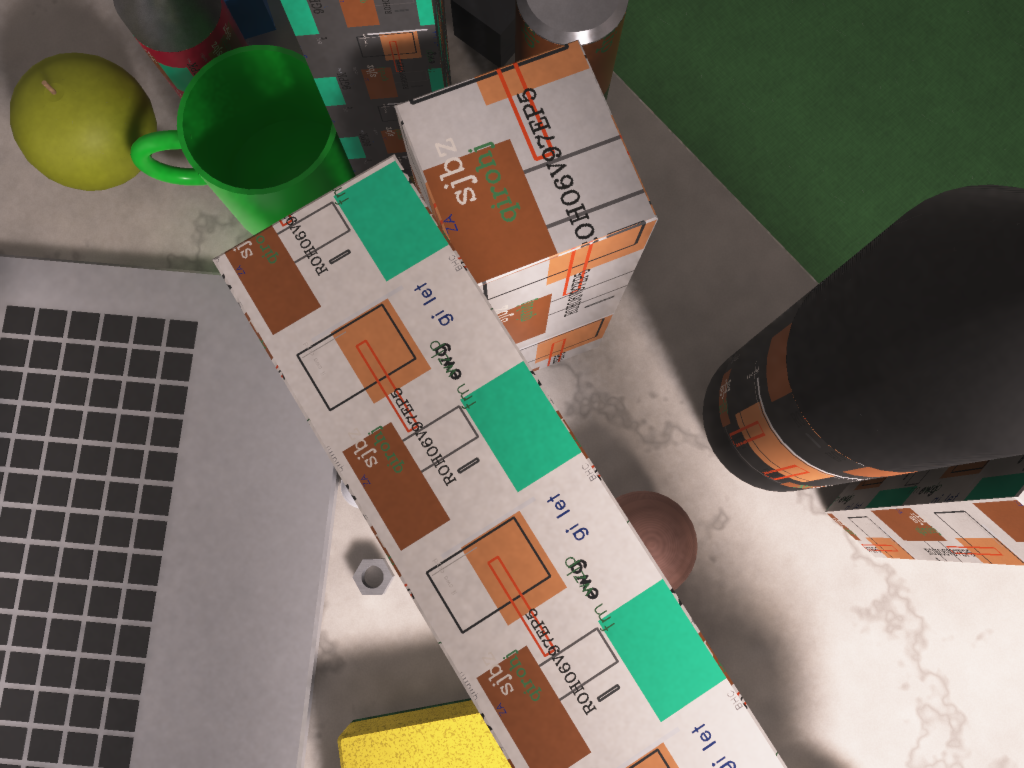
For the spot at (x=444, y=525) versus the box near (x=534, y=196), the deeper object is the box near (x=534, y=196).
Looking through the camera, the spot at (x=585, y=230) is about 30 centimeters away.
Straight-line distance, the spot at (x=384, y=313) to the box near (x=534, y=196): 11 centimeters.
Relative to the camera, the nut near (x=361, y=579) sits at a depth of 48 centimeters.
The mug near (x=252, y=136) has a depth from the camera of 53 centimeters.
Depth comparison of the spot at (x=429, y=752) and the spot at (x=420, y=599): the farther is the spot at (x=429, y=752).
